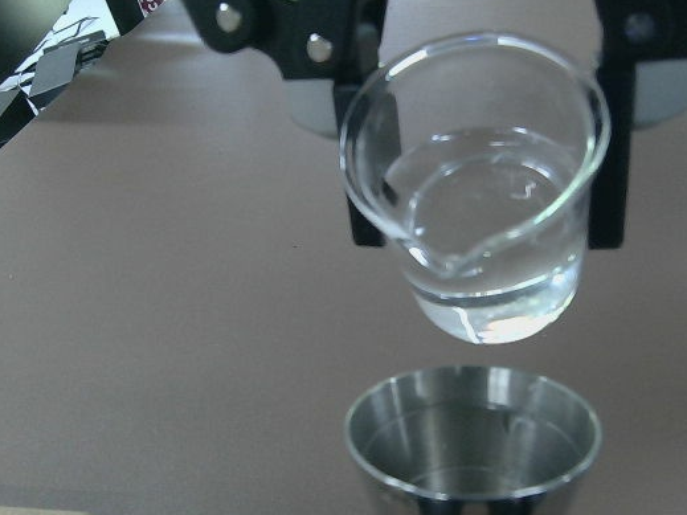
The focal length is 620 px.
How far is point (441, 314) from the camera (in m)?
0.128
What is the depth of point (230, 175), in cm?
54.4
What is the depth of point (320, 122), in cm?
13.2
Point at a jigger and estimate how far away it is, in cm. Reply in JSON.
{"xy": [474, 454], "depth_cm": 14.2}
